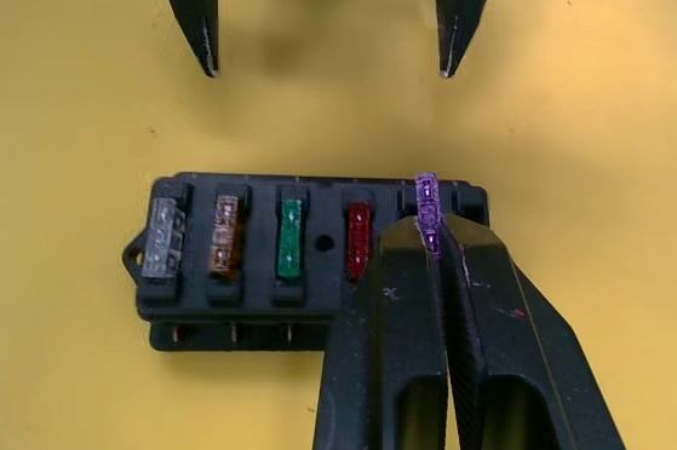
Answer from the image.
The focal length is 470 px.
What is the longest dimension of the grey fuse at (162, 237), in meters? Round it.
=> 0.02
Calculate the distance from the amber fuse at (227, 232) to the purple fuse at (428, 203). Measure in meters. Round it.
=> 0.05
